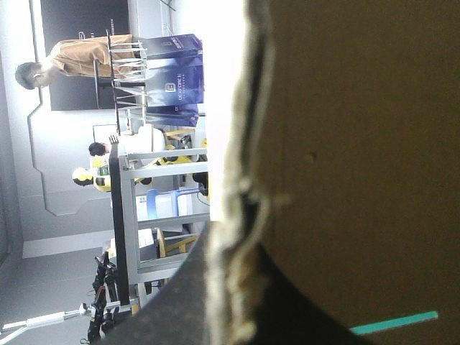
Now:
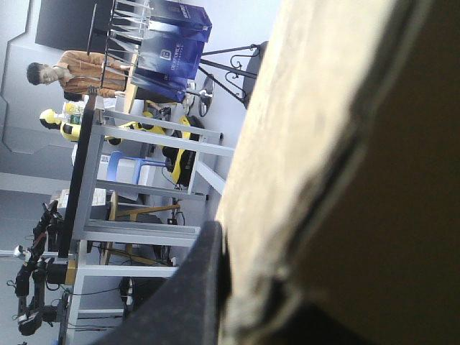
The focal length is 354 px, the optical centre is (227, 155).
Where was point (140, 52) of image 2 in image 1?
[146, 92]
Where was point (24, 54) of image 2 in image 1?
[44, 124]
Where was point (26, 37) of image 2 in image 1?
[42, 108]
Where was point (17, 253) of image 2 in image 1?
[83, 311]
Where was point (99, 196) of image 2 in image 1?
[146, 237]
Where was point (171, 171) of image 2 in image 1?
[206, 195]
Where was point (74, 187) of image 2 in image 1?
[118, 234]
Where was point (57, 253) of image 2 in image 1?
[119, 301]
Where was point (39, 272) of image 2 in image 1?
[107, 324]
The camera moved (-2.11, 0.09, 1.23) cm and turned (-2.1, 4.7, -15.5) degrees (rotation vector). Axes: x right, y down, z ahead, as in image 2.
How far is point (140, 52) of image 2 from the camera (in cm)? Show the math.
In image 1: (146, 92)
Lens distortion: small
Corrected for the turn = (146, 92) rotated by (2.1, -4.7, 15.5) degrees = (137, 53)
Disparity in x = 137 − 140 = -3 px, too small to triangulate
Depth ≈ 201.6 cm
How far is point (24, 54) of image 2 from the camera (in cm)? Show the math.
In image 1: (44, 124)
Lens distortion: small
Corrected for the turn = (44, 124) rotated by (2.1, -4.7, 15.5) degrees = (22, 55)
Disparity in x = 22 − 24 = -2 px, too small to triangulate
Depth ≈ 420.7 cm
